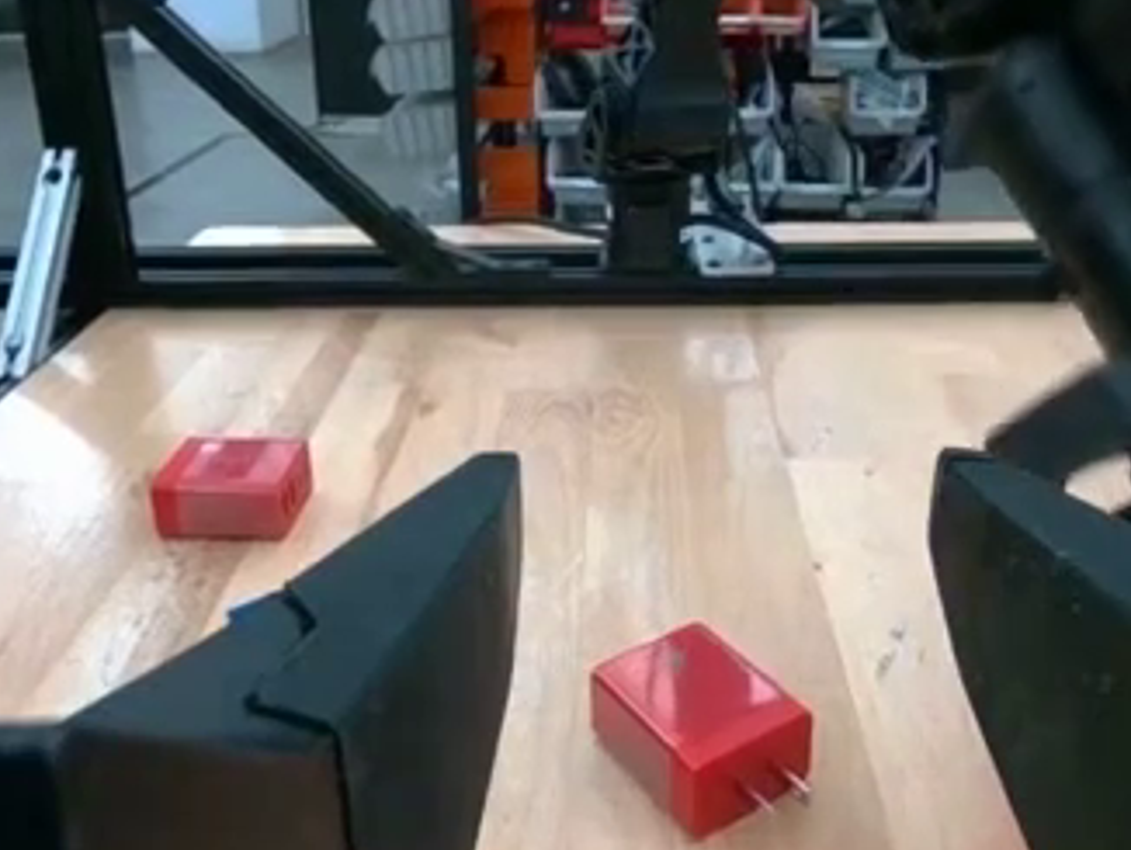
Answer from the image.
[request] How much is the width of the red charger block @ column 699, row 726?
[reply] about 6 cm
[request] In this picture, how far from the camera is the red charger block @ column 699, row 726?
[reply] about 33 cm
